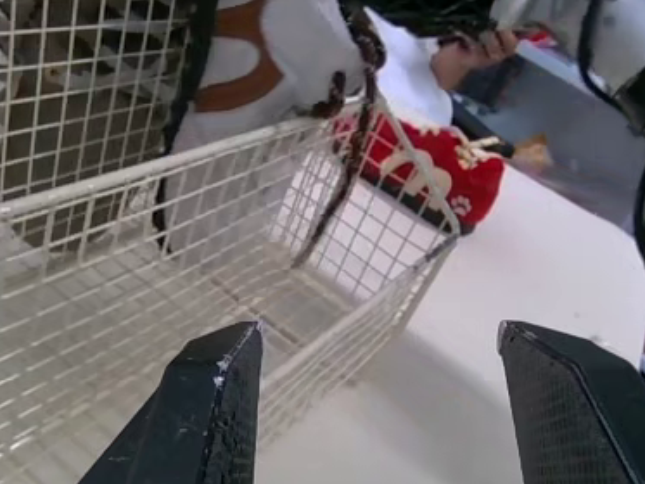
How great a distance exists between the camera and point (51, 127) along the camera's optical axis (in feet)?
0.912

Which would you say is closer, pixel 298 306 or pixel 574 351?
pixel 574 351

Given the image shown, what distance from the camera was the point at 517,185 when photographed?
0.732 metres

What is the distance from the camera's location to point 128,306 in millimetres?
351

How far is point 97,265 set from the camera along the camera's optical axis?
0.366m

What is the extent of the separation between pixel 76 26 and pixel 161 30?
4.6 centimetres

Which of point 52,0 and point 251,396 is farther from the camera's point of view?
point 52,0

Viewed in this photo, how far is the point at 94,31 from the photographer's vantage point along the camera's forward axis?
0.268 metres

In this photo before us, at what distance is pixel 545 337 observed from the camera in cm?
8.7

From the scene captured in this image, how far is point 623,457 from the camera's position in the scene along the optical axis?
0.062 m

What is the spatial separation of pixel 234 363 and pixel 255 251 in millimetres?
343

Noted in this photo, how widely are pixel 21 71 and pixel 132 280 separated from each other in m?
0.143

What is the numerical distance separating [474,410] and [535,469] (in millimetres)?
321

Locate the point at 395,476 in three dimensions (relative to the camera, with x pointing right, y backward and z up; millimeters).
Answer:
(36, -329, -116)

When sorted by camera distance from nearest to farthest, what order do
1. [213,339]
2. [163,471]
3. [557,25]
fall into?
[163,471] → [213,339] → [557,25]

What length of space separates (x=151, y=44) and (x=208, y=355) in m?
0.245

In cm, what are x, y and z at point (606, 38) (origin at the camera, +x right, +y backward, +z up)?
(13.5, -33.2, 9.7)

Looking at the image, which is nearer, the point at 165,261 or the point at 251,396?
the point at 251,396

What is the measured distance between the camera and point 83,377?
303 mm

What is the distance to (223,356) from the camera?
79mm

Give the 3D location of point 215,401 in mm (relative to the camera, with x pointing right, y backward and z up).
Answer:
(-11, -71, -17)

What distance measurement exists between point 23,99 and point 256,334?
203 mm

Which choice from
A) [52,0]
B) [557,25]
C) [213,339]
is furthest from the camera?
[557,25]
